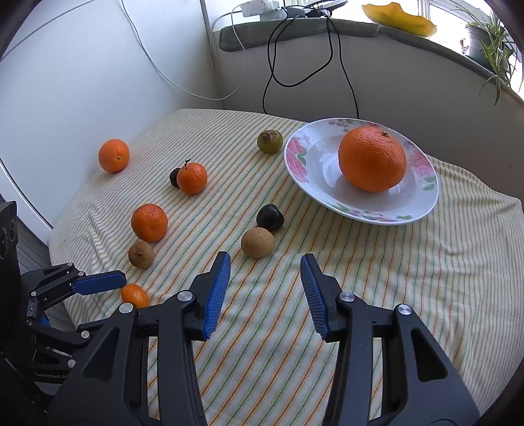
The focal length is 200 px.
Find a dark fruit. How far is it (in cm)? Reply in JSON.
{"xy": [270, 217], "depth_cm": 17.6}
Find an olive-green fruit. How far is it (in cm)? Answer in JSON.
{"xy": [270, 141], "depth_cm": 24.3}
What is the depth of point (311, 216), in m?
0.190
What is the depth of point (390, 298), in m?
0.124
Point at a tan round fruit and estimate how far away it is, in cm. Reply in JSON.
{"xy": [257, 242], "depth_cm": 15.6}
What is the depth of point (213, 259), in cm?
16.8
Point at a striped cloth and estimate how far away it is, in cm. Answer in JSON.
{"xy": [409, 279], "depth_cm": 13.1}
